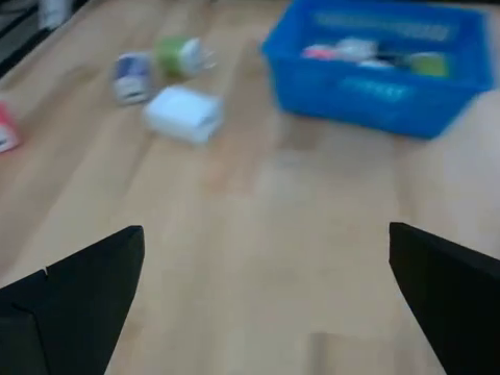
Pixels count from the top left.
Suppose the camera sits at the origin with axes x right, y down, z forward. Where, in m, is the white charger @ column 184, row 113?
(-0.043, -0.054, 0.256)
